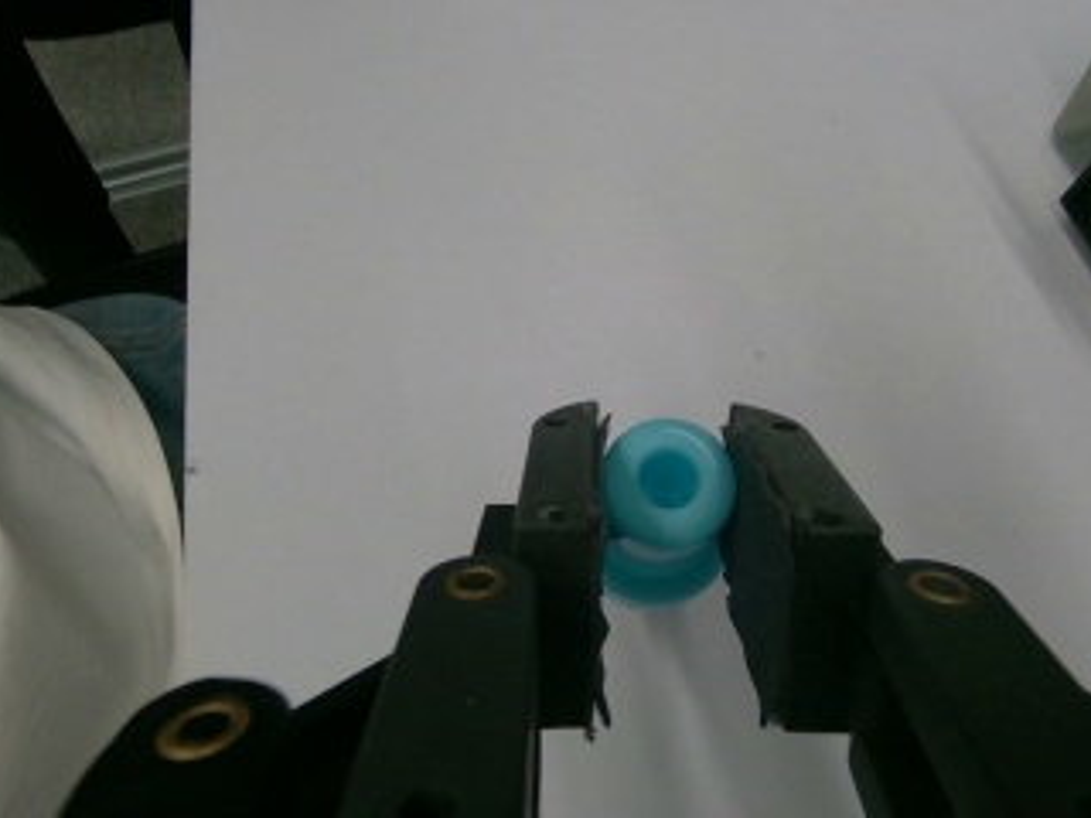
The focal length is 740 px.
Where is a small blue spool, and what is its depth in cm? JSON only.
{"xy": [669, 509], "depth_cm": 9.2}
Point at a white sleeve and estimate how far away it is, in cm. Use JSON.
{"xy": [5, 550], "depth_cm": 20.8}
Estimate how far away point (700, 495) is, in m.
0.093
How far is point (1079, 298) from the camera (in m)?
0.164
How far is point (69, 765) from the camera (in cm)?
20.8
